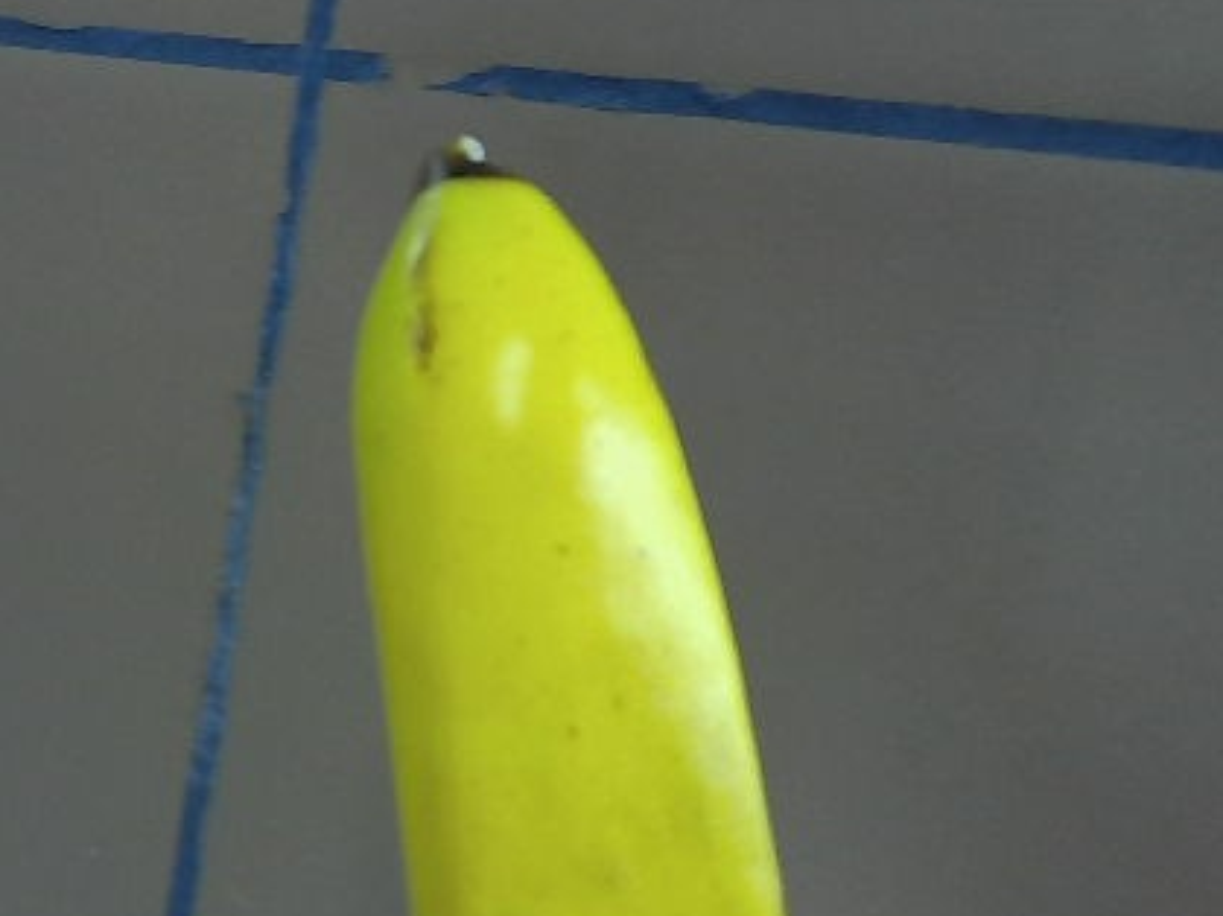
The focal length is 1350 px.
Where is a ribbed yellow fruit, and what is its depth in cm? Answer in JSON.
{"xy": [582, 800], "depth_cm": 12.3}
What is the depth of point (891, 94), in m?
0.384
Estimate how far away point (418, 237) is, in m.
0.153
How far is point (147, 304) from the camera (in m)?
0.469
